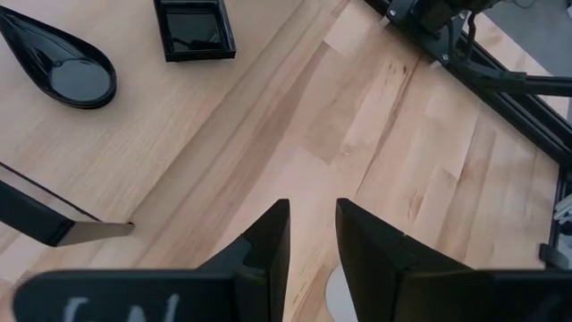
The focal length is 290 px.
Q: What's the range from the camera to the surface at (x=41, y=59), in centimetres? Answer in JSON.
A: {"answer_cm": 21}
Q: Where along the depth axis is the surface at (x=167, y=110), counting from the camera, in centimetres? Answer in JSON.
A: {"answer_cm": 26}
Q: From the viewpoint of this shot, is the surface at (x=95, y=148) under 10 cm away? Answer in JSON.
A: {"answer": false}
Q: I'd like the distance from the camera to the surface at (x=168, y=113). Measure in centimetres. Answer in JSON.
A: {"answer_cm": 26}
Q: What's the depth of the surface at (x=139, y=157) in this frame, in centimetres? Answer in JSON.
A: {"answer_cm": 24}
